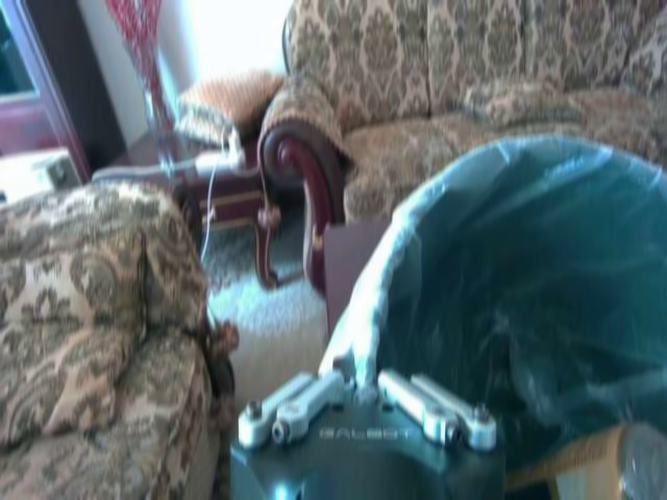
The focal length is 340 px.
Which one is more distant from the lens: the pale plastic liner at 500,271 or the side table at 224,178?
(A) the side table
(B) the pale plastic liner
(A) the side table

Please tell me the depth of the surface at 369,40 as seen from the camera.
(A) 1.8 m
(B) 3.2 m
(A) 1.8 m

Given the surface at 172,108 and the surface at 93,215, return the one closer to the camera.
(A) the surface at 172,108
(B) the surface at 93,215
(B) the surface at 93,215

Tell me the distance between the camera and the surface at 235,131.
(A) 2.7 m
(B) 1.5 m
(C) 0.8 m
(B) 1.5 m

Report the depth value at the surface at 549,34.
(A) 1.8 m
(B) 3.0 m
(A) 1.8 m

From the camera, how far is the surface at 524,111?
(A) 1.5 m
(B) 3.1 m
(A) 1.5 m

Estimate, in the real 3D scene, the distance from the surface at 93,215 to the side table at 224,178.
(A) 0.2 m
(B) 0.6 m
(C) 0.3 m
(B) 0.6 m

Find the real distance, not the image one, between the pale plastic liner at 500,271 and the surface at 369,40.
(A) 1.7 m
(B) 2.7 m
(A) 1.7 m

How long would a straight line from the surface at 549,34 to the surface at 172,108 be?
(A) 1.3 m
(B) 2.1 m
(B) 2.1 m

